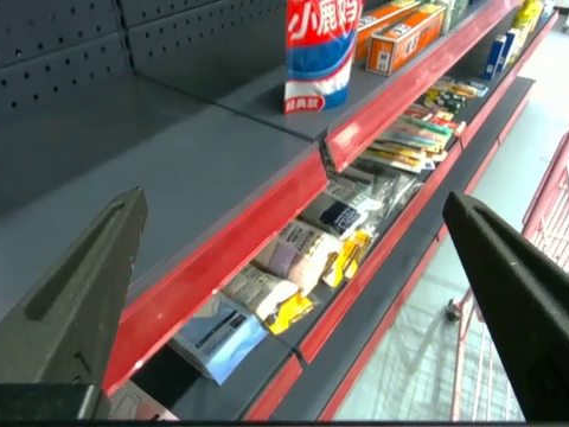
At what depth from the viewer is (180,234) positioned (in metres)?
0.297

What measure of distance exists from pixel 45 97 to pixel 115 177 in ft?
0.714

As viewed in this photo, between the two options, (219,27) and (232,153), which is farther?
(219,27)

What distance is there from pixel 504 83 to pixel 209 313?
140.2cm

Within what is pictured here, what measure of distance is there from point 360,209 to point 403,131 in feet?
1.593

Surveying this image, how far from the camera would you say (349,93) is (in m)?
0.480

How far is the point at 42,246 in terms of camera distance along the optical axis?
11.47 inches

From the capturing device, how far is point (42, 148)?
0.395m

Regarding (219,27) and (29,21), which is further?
(219,27)

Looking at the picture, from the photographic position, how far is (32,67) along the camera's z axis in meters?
0.454

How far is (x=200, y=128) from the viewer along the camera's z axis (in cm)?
42.1

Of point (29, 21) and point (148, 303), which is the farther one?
point (29, 21)

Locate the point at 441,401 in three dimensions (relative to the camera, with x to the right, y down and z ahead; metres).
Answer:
(0.464, 0.557, 1.158)

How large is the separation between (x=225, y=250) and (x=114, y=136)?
0.658ft

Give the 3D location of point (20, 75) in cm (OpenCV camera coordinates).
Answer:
(-31.3, -16.4, 44.7)

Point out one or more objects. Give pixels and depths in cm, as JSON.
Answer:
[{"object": "bare grey shelf board", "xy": [127, 154], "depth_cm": 38.5}]

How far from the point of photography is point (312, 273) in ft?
2.513

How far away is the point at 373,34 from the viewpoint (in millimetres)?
506
